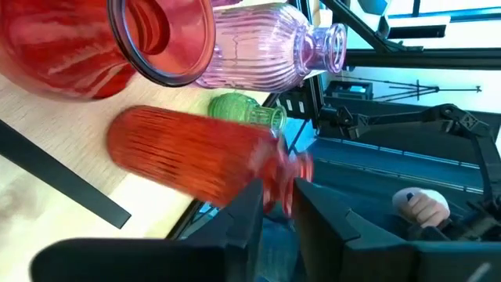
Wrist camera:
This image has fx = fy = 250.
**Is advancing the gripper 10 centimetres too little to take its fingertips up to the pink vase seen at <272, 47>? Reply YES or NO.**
NO

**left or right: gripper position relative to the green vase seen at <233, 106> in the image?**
right

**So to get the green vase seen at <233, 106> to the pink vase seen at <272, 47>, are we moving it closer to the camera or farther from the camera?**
closer

